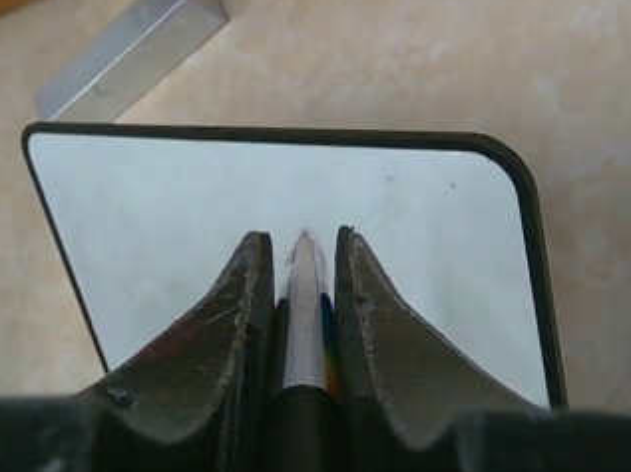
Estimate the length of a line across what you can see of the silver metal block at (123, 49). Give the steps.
Real span: about 5.2 cm
Opposite edges: (105, 31), (155, 83)
Span in pixels = sqrt((155 - 105)^2 + (83 - 31)^2) = 72 px
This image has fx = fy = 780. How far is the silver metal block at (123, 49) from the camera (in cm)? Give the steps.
Distance from the camera = focal length * real span / span in pixels = 780 * 5.2 / 72 = 56.3 cm
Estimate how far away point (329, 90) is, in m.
0.497
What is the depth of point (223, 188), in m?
0.355
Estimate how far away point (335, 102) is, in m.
0.491
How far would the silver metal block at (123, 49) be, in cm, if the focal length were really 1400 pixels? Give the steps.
Distance from the camera = focal length * real span / span in pixels = 1400 * 5.2 / 72 = 101.1 cm
